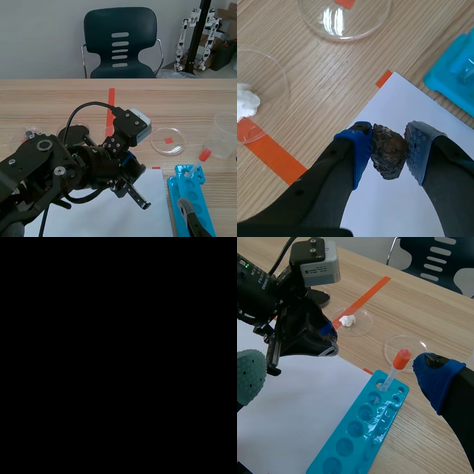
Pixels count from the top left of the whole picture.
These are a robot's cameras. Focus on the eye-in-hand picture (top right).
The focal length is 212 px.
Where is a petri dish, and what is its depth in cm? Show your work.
Location: (358, 29)
Edge pixels: (303, 19), (385, 19)
Span in the image = 385 - 303 = 82 px
Real span ≈ 8.1 cm
Distance = focal length × real span / span in the image = 212 × 8.1 / 82 = 20.9 cm
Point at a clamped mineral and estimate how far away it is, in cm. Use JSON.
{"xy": [388, 156], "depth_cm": 13.5}
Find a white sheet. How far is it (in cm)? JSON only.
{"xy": [396, 223], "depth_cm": 17.2}
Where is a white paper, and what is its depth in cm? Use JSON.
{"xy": [432, 105], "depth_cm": 19.0}
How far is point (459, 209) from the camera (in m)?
0.092
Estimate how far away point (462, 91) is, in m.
0.178
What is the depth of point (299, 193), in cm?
7.6
